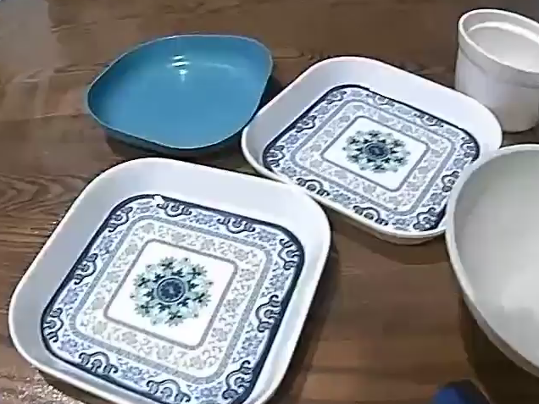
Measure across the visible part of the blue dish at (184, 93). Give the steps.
True size ≈ 12.6 cm
Edge pixels: (86, 95), (262, 95)
Size in pixels = 262 - 86 = 176 px
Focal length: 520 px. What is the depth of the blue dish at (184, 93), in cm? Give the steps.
Distance from the camera = focal length × true size / size in pixels = 520 × 12.6 / 176 = 37.2 cm
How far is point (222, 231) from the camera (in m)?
0.29
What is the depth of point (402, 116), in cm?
33.7
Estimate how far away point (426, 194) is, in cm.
29.0
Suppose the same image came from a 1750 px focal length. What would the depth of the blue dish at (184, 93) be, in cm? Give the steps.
Distance from the camera = focal length × true size / size in pixels = 1750 × 12.6 / 176 = 125.3 cm
